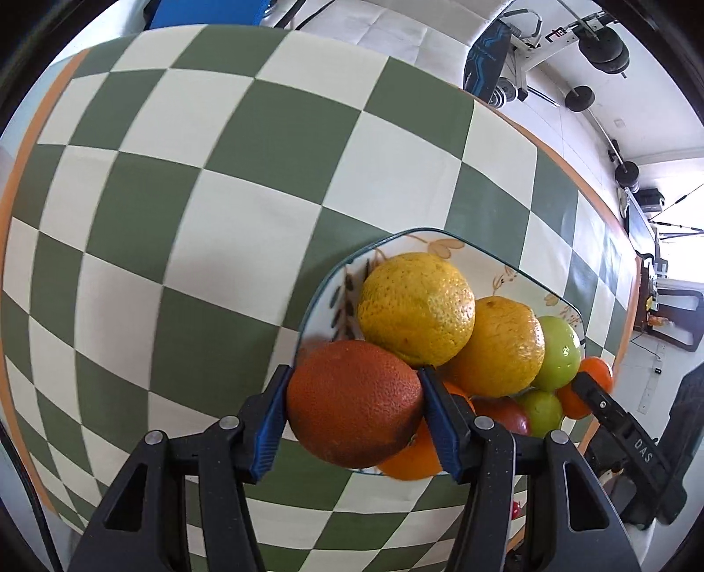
Guess how far the point at <398, 449> is from the lens. Round it. Answer: 9 centimeters
The point at <347, 157> from the point at <398, 449>, distance? Round it. Answer: 16 centimeters
The point at <347, 157> vs the point at <313, 406>: how much deeper into the scene is the first? Round it. Answer: 6 centimeters
Camera-wise, the point at <525, 224> or the point at <556, 433>, which is closer? Answer: the point at <556, 433>
In terms of distance from the camera, does the point at <570, 423> exceed the point at <401, 352>? (Y/N) Answer: Y
How far apart, point to point, are the point at <313, 406> and the point at <525, 224>? Round it. Answer: 21 centimeters
